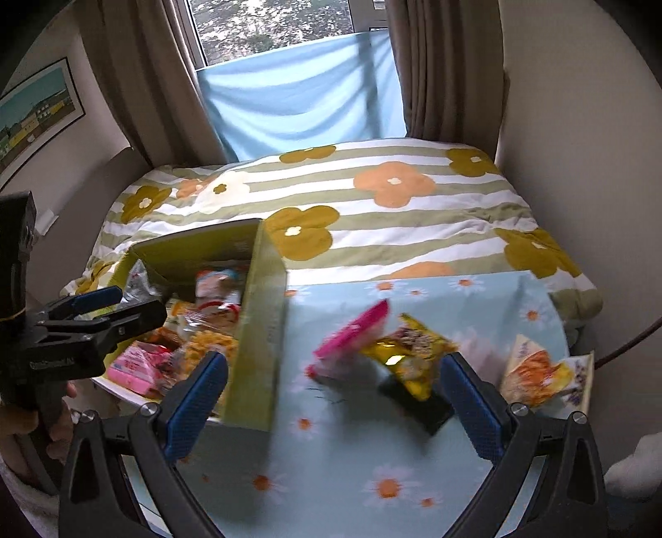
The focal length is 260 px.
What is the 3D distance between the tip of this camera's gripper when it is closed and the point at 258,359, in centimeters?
16.0

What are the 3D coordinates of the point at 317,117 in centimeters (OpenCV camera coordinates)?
(-7.9, -92.6, 120.9)

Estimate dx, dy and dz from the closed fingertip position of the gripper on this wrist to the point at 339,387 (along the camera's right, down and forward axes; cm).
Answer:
(1.0, 9.4, 17.0)

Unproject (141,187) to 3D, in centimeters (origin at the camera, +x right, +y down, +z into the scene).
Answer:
(-104.4, -52.3, 103.6)

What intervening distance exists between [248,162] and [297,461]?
126.5cm

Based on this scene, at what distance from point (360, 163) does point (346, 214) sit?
1.022ft

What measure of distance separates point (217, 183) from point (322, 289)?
925 mm

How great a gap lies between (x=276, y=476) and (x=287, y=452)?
3.7cm

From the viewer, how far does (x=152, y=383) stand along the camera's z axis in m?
0.255

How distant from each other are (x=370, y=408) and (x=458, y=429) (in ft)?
0.373

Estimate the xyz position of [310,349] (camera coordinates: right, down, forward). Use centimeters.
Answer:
(-2.8, 9.2, 33.7)

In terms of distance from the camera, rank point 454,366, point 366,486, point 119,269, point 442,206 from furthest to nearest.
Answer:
point 442,206, point 119,269, point 366,486, point 454,366

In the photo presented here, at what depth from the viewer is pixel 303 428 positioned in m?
0.272

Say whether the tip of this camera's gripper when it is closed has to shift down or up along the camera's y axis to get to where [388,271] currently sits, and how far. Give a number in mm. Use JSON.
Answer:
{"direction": "up", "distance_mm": 63}

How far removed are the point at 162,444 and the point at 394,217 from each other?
77.3 centimetres

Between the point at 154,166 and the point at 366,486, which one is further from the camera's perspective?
the point at 154,166

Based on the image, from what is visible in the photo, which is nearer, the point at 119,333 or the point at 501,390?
the point at 119,333

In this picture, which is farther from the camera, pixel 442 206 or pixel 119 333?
pixel 442 206

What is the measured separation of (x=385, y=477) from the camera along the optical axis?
220mm

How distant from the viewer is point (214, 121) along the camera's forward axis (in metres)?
1.189

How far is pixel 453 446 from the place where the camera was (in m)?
0.226

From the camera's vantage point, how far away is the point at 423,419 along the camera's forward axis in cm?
25.3

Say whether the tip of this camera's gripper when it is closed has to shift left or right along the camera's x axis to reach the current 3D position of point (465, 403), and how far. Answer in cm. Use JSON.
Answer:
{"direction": "right", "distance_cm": 5.3}

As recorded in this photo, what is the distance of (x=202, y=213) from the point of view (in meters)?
0.941

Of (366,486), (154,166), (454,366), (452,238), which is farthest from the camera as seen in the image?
(154,166)

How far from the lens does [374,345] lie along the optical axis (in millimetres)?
271

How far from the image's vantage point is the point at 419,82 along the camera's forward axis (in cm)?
84.8
